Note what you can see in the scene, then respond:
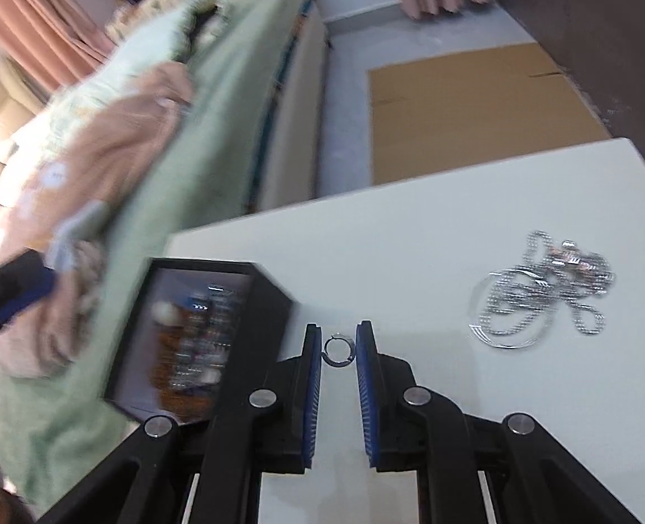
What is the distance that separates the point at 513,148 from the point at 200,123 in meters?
0.736

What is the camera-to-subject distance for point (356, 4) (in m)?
1.286

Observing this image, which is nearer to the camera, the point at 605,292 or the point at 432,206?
the point at 605,292

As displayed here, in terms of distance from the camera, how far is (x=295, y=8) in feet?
2.962

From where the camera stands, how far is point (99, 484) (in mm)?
49

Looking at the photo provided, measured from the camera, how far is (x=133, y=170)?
0.449m

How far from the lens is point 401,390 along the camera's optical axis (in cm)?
8.8

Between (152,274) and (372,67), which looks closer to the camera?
(152,274)

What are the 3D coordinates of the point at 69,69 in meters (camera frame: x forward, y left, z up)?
(1.394, 1.543, 1.120)

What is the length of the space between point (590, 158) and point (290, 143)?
61.6 centimetres

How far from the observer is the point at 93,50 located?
52.32 inches

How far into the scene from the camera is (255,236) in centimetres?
29.4

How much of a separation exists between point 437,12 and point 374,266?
1.494 metres

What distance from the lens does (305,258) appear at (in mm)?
261

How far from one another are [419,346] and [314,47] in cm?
118.0

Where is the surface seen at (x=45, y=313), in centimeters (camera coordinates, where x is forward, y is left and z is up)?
(31.3, 33.6, -6.7)

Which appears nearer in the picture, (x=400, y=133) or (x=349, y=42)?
(x=400, y=133)
